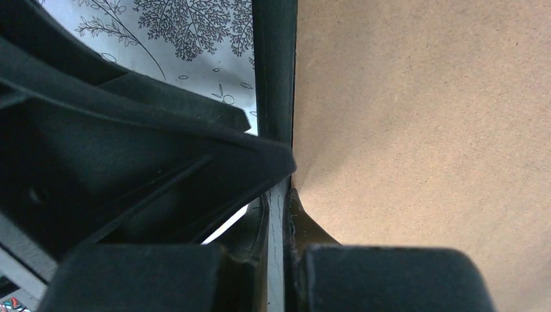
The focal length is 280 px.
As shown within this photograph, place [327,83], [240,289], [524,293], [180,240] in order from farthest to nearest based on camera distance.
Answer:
[524,293]
[327,83]
[180,240]
[240,289]

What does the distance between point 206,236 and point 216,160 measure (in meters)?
0.027

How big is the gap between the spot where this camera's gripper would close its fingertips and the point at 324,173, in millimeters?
62

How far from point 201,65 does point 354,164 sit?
0.385 feet

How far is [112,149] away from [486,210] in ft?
0.815

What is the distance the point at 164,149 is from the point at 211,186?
0.068ft

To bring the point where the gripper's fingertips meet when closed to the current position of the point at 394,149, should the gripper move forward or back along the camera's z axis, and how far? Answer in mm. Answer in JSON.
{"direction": "forward", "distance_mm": 36}

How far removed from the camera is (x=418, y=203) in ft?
0.696

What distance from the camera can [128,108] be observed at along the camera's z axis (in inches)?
2.98

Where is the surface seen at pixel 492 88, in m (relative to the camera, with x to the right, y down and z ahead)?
(0.121, -0.040, 0.156)

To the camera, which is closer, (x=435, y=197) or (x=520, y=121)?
(x=520, y=121)

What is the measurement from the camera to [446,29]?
139mm

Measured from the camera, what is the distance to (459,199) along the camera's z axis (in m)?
0.208

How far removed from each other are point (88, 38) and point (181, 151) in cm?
12.1

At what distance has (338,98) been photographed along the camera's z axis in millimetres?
168

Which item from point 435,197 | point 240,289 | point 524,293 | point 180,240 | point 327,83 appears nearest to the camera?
point 240,289

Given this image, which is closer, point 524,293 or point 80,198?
point 80,198

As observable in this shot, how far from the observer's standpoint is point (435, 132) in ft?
0.576

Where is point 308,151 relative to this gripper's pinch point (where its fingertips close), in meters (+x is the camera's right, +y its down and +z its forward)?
(0.021, -0.024, 0.041)

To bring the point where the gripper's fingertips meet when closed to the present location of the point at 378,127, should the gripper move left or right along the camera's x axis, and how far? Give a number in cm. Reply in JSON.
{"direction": "right", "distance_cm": 6.4}

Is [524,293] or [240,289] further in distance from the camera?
[524,293]

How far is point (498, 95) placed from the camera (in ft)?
0.521

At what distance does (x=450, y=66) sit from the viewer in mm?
150

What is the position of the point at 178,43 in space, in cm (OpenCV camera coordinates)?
(-5.6, -6.4, 15.6)

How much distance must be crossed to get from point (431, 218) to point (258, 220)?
179 millimetres

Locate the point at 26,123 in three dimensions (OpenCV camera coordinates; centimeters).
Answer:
(-6.4, -0.9, 7.0)

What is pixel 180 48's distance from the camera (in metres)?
0.157
